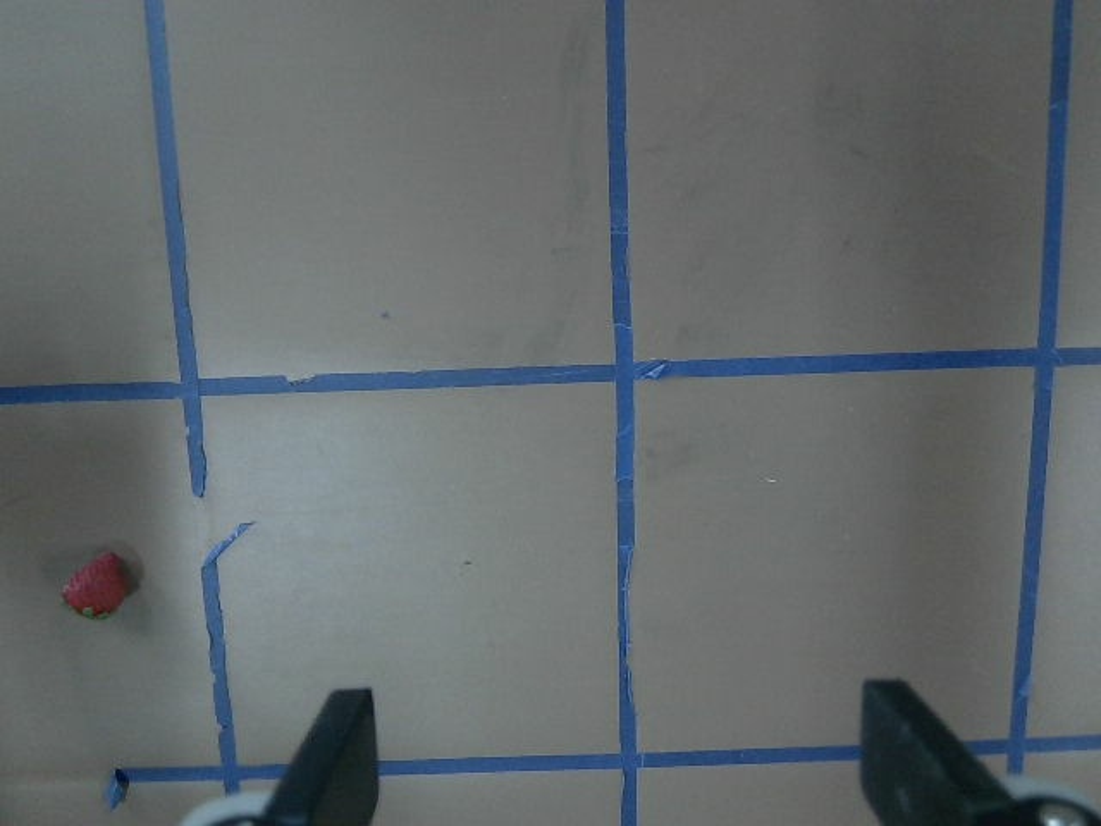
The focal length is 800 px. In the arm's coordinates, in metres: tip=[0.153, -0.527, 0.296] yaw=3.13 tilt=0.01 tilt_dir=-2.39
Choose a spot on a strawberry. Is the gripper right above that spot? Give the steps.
Strawberry: at (97, 589)
Where the gripper would land: (576, 466)
Gap right in the picture ≈ -0.268 m
Gap up in the picture ≈ -0.060 m
Picture right, in the arm's axes = (cos(yaw), sin(yaw)) = (cos(3.13), sin(3.13)) = (-1.000, 0.012)
Picture up, in the arm's axes = (-sin(yaw), cos(yaw)) = (-0.012, -1.000)
Move = gap right × picture right + gap up × picture up = -0.268 × (-1.000, 0.012) + (-0.060) × (-0.012, -1.000) = (0.269, 0.057) m
New position = tip + move = (0.153, -0.527) + (0.269, 0.057) = (0.422, -0.470) m
Length of the move = √(0.269² + 0.057²) = 0.275 m
Lined up (within 0.02 m)? 0.275 ≥ 0.02, so no
